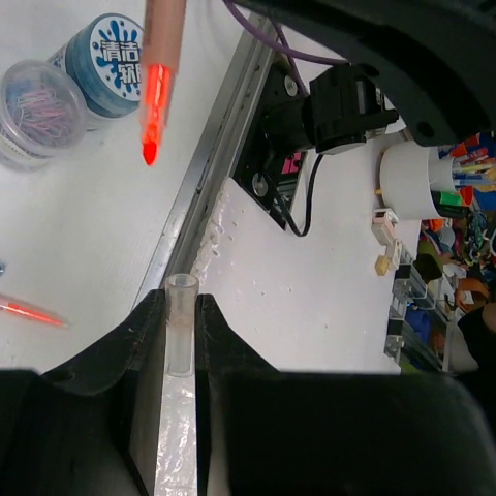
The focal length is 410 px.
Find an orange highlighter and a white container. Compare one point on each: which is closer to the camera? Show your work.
Orange highlighter: pixel (155, 105), depth ≈ 10.9 cm
White container: pixel (403, 167), depth ≈ 68.8 cm
Compare the depths: 10.9 < 68.8
Closer: orange highlighter
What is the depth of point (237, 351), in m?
0.090
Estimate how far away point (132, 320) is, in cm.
11.2
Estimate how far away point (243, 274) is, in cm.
46.5
